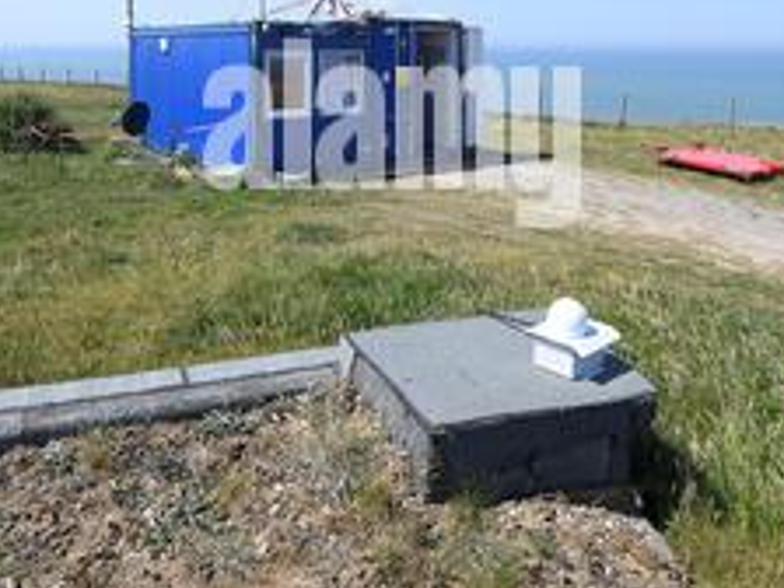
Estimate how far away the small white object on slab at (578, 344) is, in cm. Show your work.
Edges: (538, 319), (606, 372)
Real size ≈ 30.9 cm
Size in the image = √((606 - 538)² + (372 - 319)²) = 86 px
Focal length ≈ 1020 px
Depth = focal length · real size / size in the image = 1020 · 30.9 / 86 = 366.5 cm
